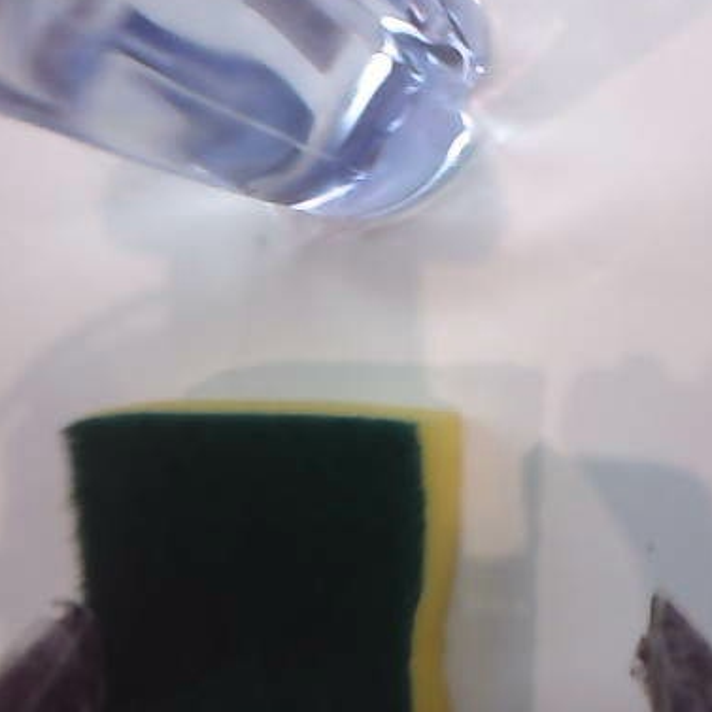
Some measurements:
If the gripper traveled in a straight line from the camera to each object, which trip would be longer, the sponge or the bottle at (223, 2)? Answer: the sponge
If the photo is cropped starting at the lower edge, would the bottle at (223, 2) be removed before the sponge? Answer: no
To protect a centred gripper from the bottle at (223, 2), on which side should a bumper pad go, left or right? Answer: left
